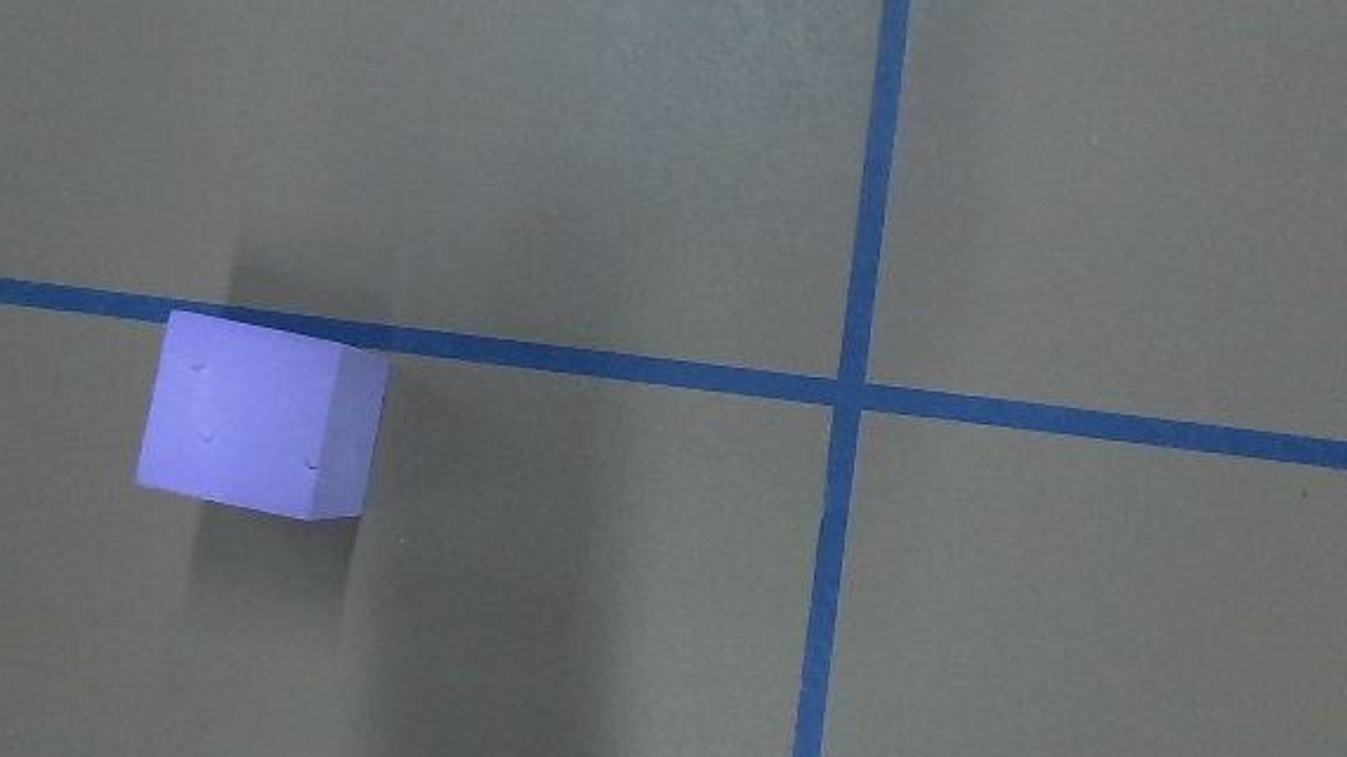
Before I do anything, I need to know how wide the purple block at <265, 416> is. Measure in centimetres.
8.0 cm
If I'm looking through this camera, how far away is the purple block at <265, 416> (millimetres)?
363 mm
